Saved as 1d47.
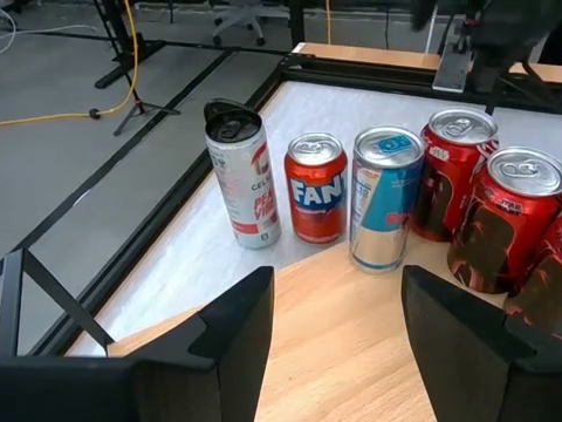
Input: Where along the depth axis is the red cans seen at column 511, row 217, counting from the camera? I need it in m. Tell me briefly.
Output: Maybe 0.26 m.
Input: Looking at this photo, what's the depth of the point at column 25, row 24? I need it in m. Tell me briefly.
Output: About 3.79 m from the camera.
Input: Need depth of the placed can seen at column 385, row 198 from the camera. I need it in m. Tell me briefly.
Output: Around 0.30 m.
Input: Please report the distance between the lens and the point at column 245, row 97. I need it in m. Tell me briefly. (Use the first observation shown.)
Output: That's 2.46 m.
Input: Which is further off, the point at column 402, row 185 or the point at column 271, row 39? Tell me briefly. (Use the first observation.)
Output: the point at column 271, row 39
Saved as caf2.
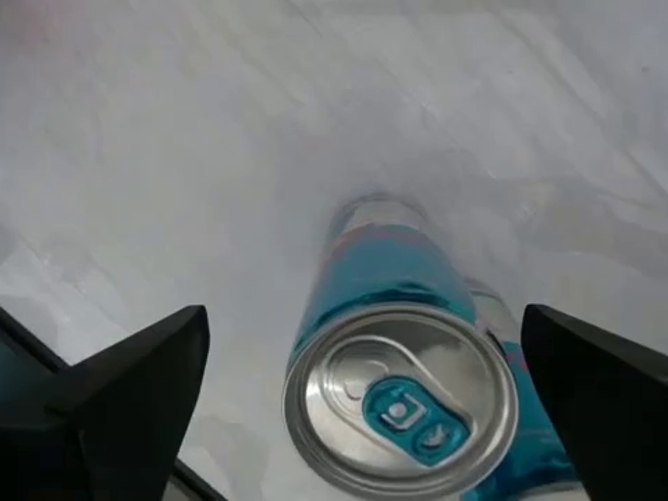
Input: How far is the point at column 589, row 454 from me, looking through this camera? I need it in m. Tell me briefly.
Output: Its depth is about 0.09 m.
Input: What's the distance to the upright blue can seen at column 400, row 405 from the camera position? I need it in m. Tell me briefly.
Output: I'd estimate 0.10 m.
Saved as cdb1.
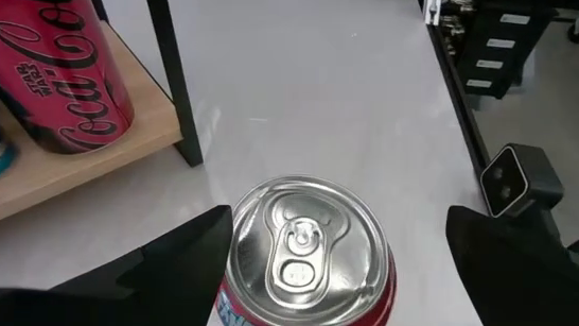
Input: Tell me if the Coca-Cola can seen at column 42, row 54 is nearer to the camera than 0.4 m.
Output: yes
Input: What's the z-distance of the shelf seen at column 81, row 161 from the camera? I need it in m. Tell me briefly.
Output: It's roughly 0.23 m from the lens.
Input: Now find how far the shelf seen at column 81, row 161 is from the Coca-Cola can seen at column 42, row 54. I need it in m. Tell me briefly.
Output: Just about 0.08 m.
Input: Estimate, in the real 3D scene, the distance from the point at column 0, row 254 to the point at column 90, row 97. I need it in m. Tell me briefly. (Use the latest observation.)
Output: Roughly 0.13 m in a straight line.
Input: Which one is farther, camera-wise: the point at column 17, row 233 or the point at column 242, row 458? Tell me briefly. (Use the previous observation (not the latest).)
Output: That's the point at column 242, row 458.
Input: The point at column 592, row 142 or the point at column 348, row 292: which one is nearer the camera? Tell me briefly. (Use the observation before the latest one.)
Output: The point at column 348, row 292 is nearer.
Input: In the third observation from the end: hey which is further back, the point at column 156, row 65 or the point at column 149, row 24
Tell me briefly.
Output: The point at column 149, row 24 is the more distant one.
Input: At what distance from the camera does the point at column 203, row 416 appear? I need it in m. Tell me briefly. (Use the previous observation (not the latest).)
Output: The depth is 0.27 m.
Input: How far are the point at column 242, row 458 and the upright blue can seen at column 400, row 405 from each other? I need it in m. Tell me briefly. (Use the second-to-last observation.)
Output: The distance is about 0.21 m.
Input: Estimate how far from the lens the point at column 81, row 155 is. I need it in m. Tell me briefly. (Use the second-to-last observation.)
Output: About 0.22 m.
